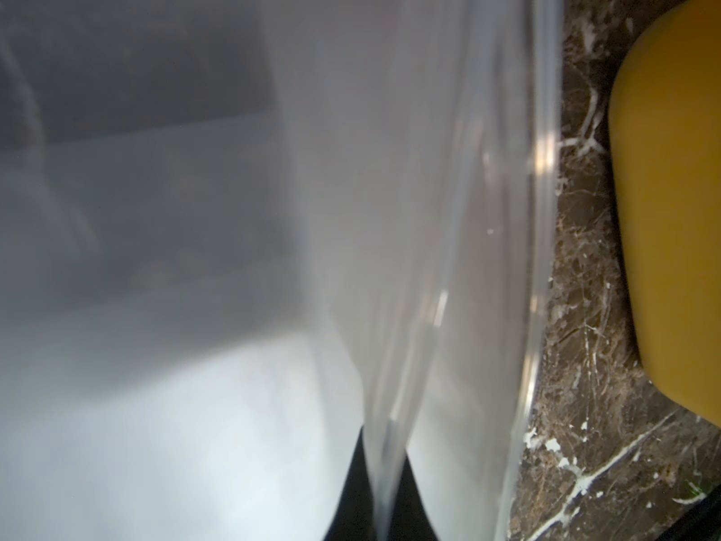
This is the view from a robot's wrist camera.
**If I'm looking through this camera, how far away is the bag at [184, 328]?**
118mm

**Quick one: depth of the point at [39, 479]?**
113mm

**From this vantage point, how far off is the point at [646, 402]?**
221mm

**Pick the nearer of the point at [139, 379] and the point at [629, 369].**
the point at [139, 379]

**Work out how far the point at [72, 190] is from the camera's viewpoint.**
101mm

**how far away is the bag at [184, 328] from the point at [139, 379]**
23mm

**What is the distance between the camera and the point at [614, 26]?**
151mm

